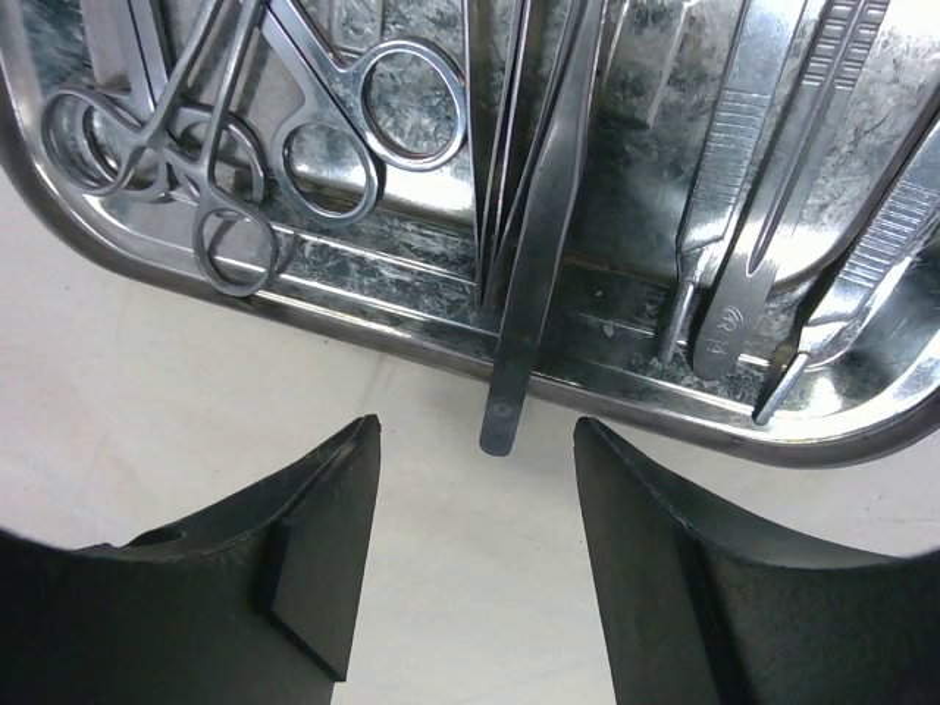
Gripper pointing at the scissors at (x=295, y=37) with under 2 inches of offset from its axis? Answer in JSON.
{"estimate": false}
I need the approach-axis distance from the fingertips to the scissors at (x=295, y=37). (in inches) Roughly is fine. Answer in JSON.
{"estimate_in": 2}
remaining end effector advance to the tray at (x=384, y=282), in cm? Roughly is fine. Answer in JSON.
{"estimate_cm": 3}
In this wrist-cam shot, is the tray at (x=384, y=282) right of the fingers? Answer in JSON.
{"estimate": false}
